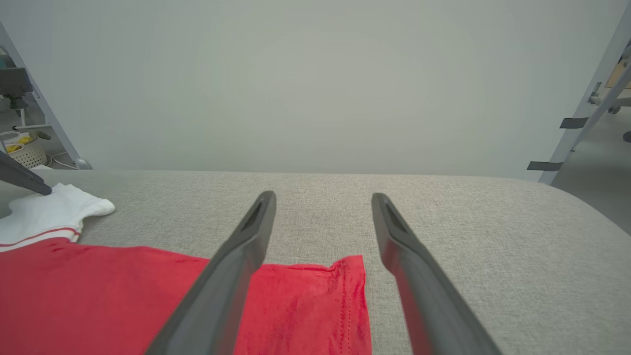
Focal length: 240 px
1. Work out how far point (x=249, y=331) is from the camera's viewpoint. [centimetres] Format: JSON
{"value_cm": 15.8}
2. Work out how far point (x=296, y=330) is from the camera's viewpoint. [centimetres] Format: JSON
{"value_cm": 15.6}
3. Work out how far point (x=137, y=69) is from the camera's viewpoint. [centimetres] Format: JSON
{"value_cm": 50.2}
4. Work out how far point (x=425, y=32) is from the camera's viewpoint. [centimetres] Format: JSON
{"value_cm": 39.1}
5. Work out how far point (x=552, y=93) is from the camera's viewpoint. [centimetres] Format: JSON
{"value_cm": 41.0}
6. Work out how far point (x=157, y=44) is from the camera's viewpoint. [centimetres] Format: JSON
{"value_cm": 46.7}
